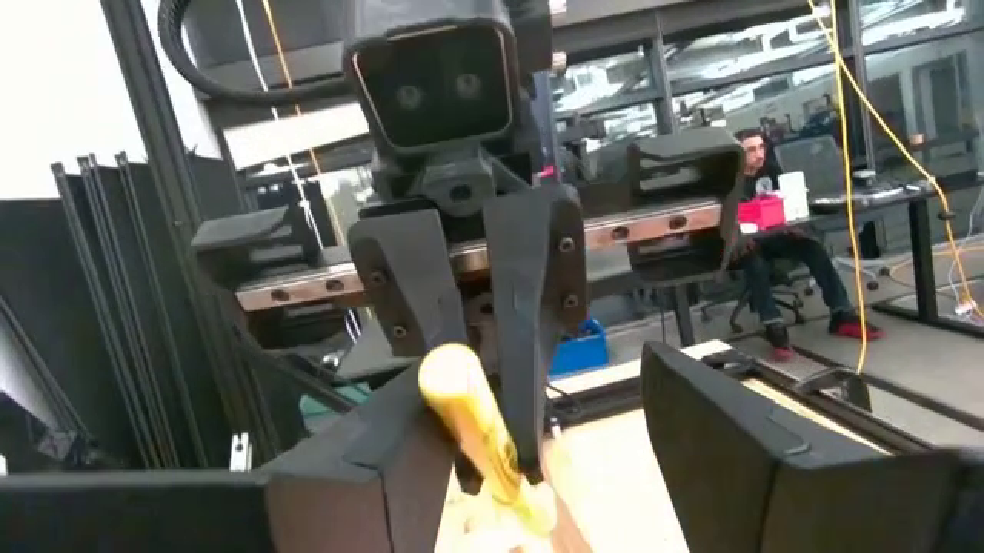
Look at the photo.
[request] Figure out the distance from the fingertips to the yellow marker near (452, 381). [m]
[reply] 0.031 meters
